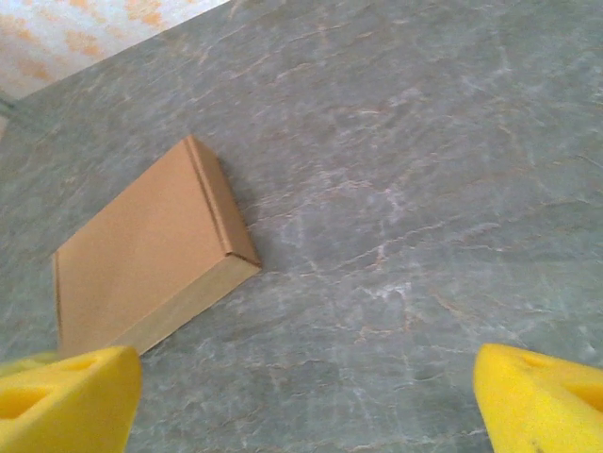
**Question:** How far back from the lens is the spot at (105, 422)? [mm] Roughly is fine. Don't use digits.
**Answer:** seventy-nine millimetres

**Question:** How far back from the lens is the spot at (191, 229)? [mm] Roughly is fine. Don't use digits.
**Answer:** three hundred one millimetres

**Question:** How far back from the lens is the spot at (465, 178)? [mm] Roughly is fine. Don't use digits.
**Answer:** two hundred fifty-two millimetres

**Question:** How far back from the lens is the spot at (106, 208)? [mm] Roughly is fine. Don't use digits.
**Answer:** three hundred seventy millimetres

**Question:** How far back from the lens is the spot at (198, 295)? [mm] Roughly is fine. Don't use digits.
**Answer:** three hundred millimetres

